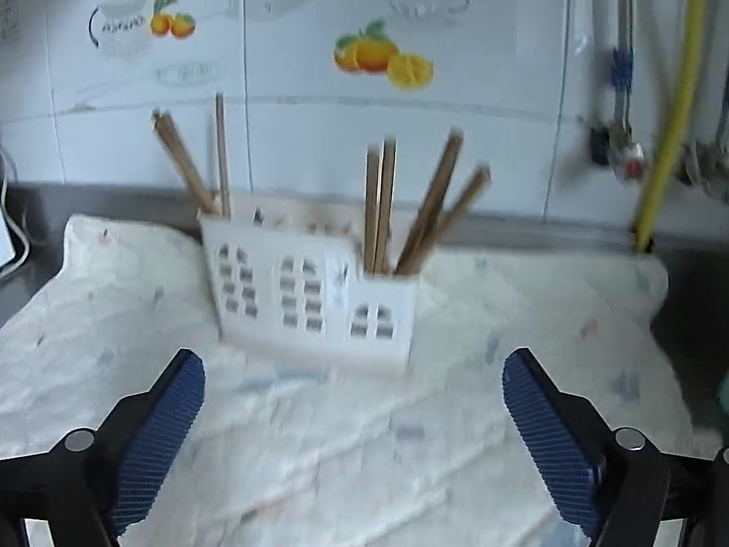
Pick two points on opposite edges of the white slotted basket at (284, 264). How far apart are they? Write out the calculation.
True size ≈ 14.5 cm
Edge pixels: (296, 357), (315, 202)
Size in pixels = √((315 - 296)² + (357 - 202)²) = 156 px
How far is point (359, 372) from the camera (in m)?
0.380
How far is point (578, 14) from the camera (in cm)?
32.8
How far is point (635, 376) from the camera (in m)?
0.348
